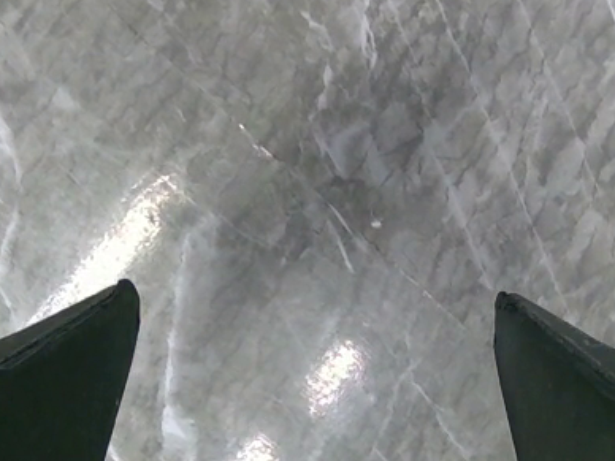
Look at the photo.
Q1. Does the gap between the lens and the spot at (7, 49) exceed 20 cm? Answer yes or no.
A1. Yes.

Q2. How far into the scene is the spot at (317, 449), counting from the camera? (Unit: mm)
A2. Roughly 272 mm.

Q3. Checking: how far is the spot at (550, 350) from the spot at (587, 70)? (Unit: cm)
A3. About 20.5 cm apart.

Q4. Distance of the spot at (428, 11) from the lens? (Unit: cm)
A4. It's roughly 26.2 cm from the lens.

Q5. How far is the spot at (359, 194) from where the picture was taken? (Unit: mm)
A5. Looks like 265 mm.

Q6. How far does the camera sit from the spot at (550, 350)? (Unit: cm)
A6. Maybe 10.7 cm.

